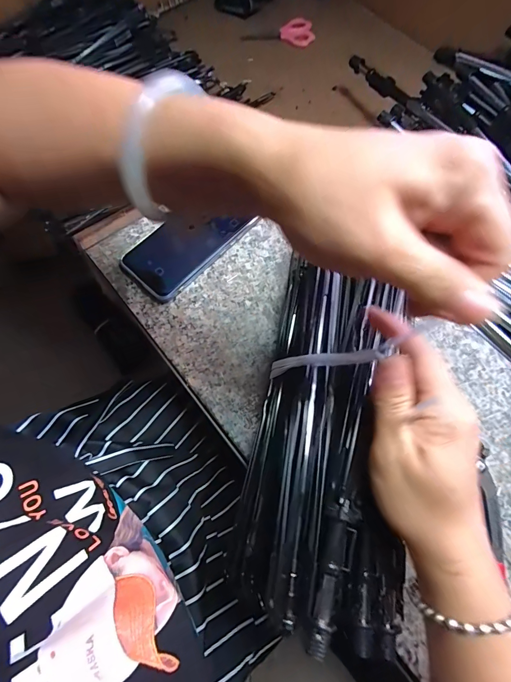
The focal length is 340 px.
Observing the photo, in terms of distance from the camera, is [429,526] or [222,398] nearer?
[429,526]

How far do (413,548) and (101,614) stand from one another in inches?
6.69

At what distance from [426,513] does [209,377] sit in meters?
0.215

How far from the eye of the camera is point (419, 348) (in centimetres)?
18.1

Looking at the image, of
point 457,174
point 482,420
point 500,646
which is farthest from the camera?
point 482,420

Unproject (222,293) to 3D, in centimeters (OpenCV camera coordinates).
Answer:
(-3.5, -5.1, 36.9)

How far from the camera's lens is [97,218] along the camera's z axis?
41.2 cm

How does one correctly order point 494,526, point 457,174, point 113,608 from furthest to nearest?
point 494,526 > point 113,608 > point 457,174

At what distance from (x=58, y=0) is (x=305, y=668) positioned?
141.6 cm

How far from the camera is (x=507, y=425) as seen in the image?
32.0cm

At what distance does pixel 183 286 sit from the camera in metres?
0.365

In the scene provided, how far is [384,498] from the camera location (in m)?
0.187

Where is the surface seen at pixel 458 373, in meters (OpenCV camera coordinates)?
(0.199, 0.032, 0.338)

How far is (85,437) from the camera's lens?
40.8 cm

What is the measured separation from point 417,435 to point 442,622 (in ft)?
0.299

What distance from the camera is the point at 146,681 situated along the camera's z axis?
7.18 inches

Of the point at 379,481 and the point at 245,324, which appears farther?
the point at 245,324

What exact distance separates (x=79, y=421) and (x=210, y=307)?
0.776 feet

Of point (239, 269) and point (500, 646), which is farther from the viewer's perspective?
point (239, 269)

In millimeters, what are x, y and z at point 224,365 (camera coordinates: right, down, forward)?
(-31, 24, 340)

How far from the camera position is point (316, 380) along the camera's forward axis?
247mm

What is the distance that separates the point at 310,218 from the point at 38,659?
0.232 meters

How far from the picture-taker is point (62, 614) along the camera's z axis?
0.163 meters
